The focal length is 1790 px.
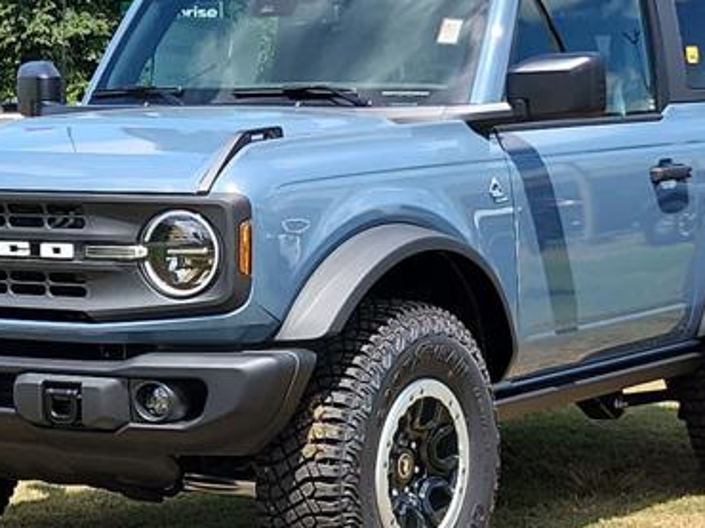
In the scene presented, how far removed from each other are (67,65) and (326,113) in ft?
235

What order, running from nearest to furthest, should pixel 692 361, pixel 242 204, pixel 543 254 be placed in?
pixel 242 204 < pixel 543 254 < pixel 692 361

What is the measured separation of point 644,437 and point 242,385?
167 inches

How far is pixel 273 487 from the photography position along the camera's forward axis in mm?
4913

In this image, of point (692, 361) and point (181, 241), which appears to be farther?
point (692, 361)

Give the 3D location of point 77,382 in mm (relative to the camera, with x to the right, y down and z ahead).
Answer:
(-725, 311, 4694)

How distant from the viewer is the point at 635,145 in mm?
6440

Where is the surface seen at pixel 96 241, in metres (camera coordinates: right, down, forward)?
(-0.67, -0.06, 4.70)

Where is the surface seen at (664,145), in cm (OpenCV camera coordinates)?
(114, -43, 660)

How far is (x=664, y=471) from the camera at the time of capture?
7.69 m

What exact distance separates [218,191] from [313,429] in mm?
735

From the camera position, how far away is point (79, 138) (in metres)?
5.19

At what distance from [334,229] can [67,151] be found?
77 cm

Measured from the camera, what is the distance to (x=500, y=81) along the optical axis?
589cm

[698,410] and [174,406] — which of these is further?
[698,410]

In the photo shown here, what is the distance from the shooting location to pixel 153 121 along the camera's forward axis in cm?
560

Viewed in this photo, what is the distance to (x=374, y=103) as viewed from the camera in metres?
5.85

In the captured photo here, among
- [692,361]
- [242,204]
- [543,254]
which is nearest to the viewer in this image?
[242,204]

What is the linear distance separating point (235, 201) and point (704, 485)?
3480 millimetres

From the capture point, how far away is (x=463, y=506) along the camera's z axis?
5352 millimetres

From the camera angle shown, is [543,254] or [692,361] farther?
[692,361]

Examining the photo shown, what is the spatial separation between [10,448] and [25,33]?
73351 mm

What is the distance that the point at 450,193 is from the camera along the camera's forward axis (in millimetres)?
5445
